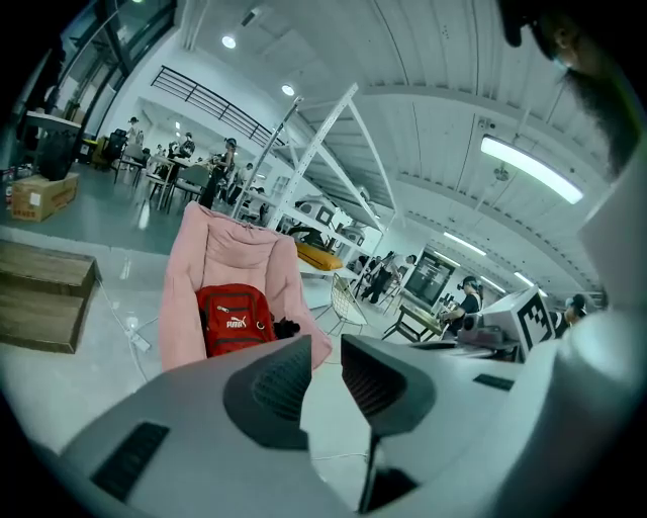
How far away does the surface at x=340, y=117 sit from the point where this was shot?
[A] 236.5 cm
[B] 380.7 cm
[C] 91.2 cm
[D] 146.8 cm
[C]

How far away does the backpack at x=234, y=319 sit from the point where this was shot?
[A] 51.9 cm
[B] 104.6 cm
[A]

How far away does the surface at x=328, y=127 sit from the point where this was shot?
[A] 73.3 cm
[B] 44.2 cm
[A]

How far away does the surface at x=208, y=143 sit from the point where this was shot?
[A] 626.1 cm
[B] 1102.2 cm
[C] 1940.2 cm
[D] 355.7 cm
[D]

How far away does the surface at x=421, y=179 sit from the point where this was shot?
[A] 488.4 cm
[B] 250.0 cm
[B]

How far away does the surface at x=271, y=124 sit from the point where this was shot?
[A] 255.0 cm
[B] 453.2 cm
[B]

